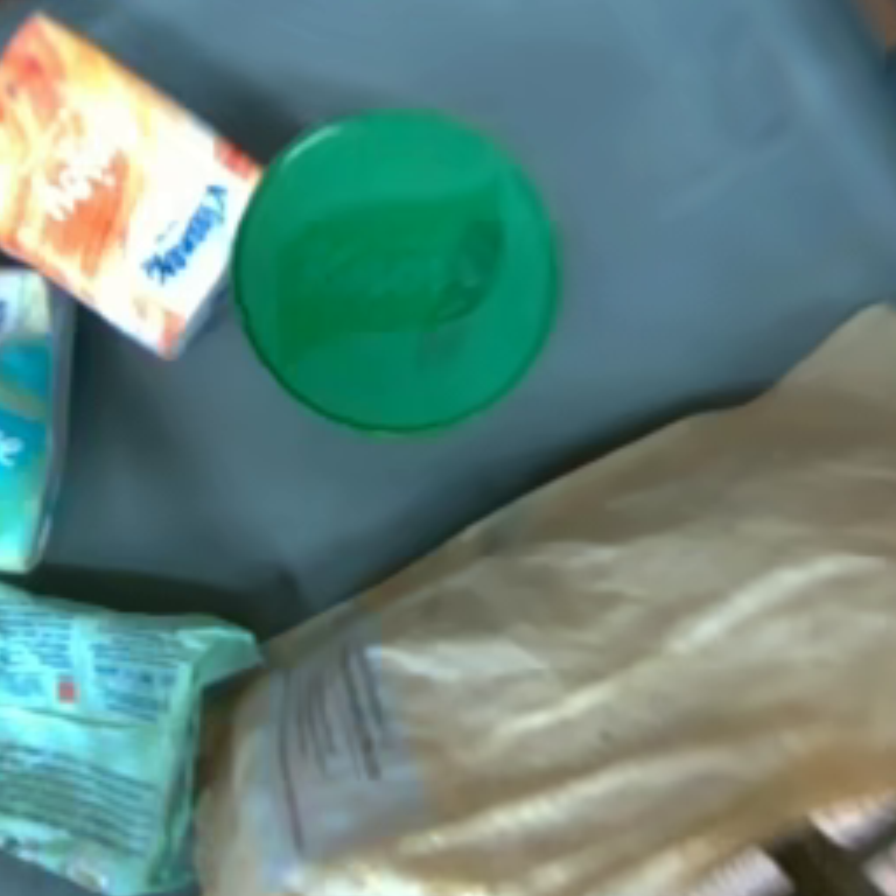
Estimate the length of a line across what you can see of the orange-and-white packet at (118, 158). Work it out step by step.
Physical size ≈ 5.2 cm
Edges: (43, 269), (162, 96)
Size in the image = √((162 - 43)² + (269 - 96)²) = 210 px
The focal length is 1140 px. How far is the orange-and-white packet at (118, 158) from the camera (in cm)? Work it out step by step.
Depth = focal length · physical size / size in the image = 1140 · 5.2 / 210 = 28.2 cm
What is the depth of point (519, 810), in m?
0.205
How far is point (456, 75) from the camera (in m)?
0.316
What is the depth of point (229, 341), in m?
0.312
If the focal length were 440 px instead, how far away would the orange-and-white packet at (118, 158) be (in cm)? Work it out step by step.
Depth = focal length · physical size / size in the image = 440 · 5.2 / 210 = 10.9 cm
